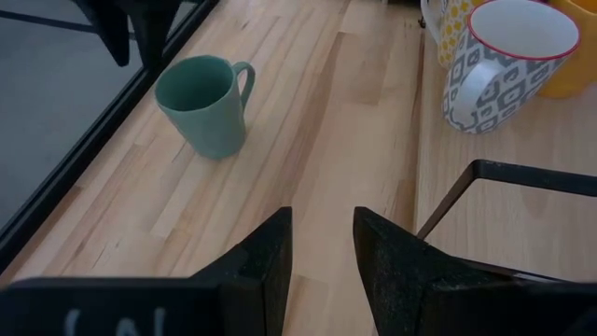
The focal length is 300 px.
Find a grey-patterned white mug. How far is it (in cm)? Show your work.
Location: (519, 40)
Edge pixels: (464, 30), (535, 93)
Apparent span = sqrt((535 - 464)^2 + (93 - 30)^2) = 95 px
Actual span: about 8.3 cm
Distance = focal length * actual span / apparent span = 300 * 8.3 / 95 = 26.2 cm
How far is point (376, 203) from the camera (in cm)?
33.8
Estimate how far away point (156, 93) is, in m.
0.310
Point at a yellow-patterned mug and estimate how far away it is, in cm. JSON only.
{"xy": [446, 23], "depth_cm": 34.4}
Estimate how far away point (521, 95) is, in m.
0.263
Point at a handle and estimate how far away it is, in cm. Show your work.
Location: (486, 70)
Edge pixels: (464, 79), (483, 91)
Apparent span = sqrt((483 - 464)^2 + (91 - 79)^2) = 22 px
Actual span: about 1.8 cm
Distance = focal length * actual span / apparent span = 300 * 1.8 / 22 = 24.5 cm
